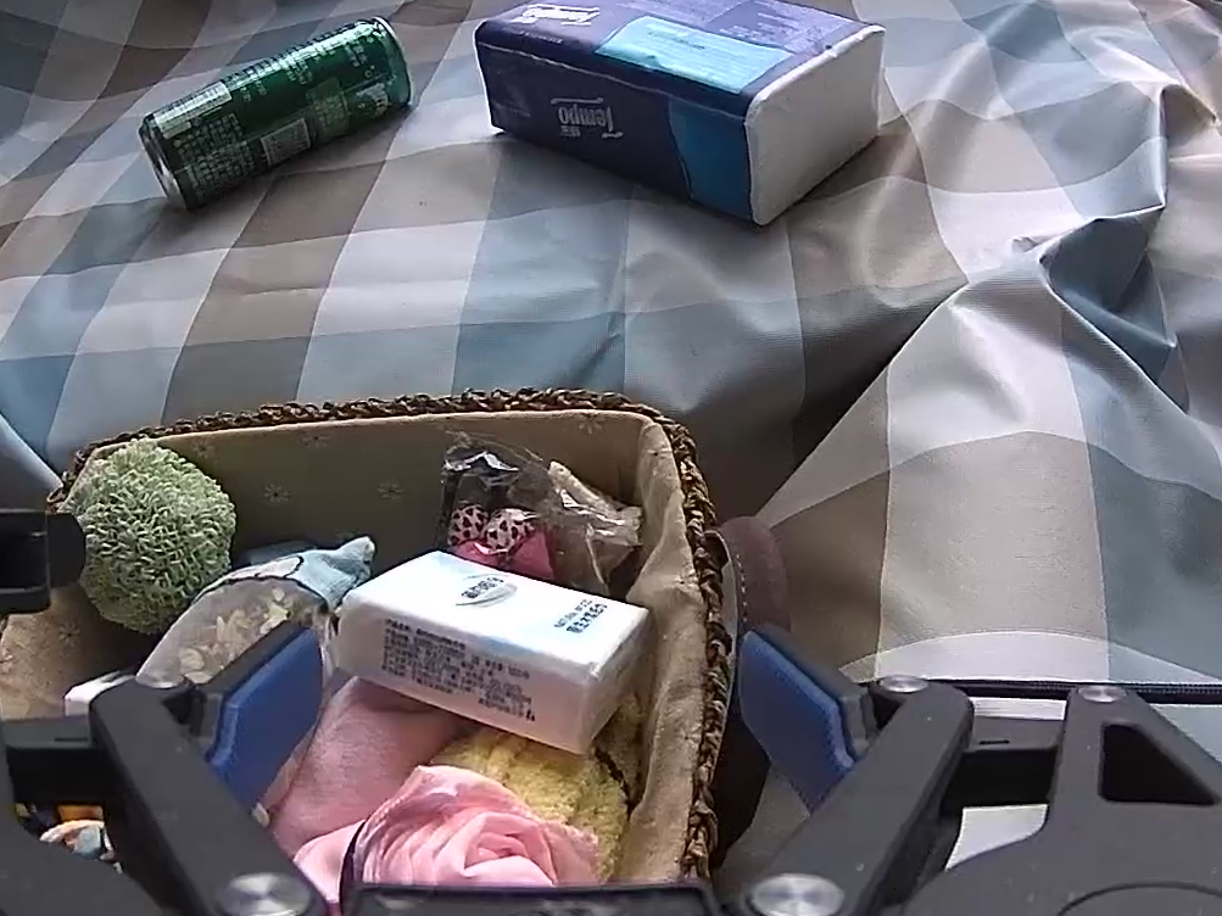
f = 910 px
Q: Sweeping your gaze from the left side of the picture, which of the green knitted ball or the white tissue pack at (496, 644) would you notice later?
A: The white tissue pack
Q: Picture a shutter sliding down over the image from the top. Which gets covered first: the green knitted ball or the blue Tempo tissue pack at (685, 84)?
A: The blue Tempo tissue pack
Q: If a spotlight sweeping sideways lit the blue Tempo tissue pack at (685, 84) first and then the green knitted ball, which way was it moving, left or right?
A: Left
